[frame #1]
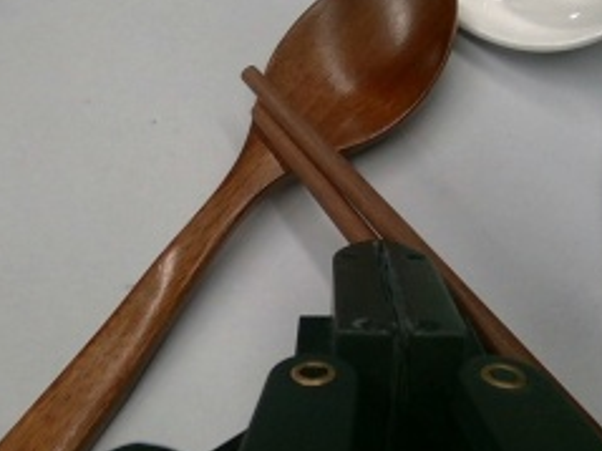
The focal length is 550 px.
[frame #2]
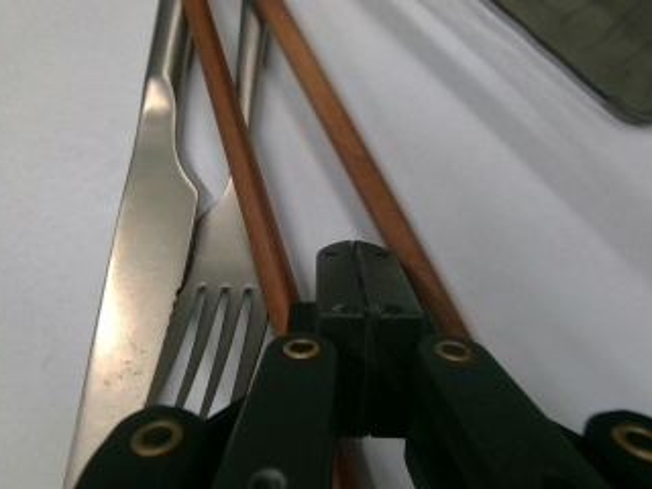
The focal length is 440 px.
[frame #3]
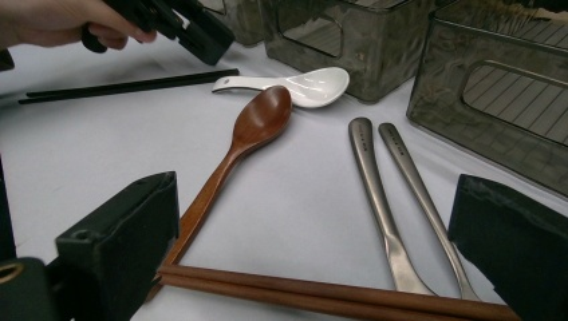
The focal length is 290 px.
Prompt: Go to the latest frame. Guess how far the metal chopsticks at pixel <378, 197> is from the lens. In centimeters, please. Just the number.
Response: 17.5

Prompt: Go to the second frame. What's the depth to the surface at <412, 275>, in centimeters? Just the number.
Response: 9.2

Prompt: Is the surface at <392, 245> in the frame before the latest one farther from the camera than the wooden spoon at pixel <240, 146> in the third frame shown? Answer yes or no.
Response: no

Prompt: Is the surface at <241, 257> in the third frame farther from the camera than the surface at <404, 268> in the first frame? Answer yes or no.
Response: yes

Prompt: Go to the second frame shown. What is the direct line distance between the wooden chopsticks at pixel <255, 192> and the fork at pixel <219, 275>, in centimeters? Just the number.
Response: 2.3

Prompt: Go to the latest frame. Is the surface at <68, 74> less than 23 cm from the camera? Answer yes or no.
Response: no

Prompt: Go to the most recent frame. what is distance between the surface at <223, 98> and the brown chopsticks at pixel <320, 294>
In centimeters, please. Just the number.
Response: 20.2

